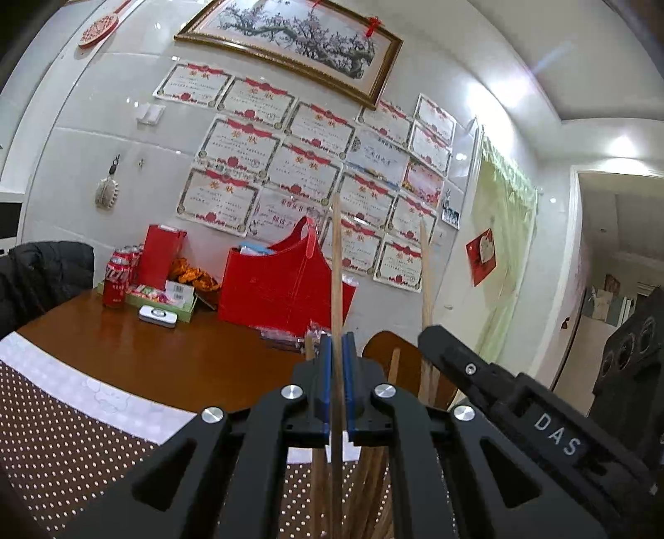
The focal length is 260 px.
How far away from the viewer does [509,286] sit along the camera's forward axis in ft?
5.373

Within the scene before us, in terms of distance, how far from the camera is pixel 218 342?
542 mm

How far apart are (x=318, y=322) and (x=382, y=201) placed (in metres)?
0.584

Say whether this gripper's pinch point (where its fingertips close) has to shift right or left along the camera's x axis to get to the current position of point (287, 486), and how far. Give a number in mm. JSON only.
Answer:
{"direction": "left", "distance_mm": 54}

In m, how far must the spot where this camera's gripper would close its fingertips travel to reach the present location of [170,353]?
0.433

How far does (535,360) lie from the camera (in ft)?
4.567

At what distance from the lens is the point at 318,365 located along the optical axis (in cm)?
9.2

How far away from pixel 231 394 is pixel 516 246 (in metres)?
1.970

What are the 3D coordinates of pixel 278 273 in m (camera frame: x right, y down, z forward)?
(-0.159, -0.013, 0.722)

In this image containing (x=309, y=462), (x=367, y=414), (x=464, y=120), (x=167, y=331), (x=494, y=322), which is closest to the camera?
(x=367, y=414)

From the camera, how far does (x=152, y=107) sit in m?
0.608

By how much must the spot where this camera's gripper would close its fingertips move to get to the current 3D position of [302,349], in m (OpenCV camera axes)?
(-0.088, 0.165, 0.555)

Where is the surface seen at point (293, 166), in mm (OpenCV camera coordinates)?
(-151, -413, 875)

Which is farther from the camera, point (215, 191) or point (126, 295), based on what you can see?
point (215, 191)

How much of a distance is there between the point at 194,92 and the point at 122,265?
69.9 centimetres

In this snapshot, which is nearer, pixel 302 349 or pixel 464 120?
pixel 302 349

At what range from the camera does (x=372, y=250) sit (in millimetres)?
1065

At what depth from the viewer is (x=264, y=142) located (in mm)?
815

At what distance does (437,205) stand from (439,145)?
1.082 feet

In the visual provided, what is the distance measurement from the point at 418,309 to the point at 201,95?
1358 millimetres

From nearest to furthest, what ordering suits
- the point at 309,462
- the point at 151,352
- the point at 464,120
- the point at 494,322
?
the point at 309,462
the point at 151,352
the point at 464,120
the point at 494,322

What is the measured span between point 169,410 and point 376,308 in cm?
96.0

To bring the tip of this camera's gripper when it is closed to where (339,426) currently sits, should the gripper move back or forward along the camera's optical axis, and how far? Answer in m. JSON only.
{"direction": "back", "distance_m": 0.029}

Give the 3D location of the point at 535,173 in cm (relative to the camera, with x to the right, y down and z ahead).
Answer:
(177.1, -91.9, 158.2)

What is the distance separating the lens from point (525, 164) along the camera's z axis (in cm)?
148.8

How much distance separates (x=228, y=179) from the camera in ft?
2.612

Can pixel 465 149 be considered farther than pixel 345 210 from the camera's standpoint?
Yes
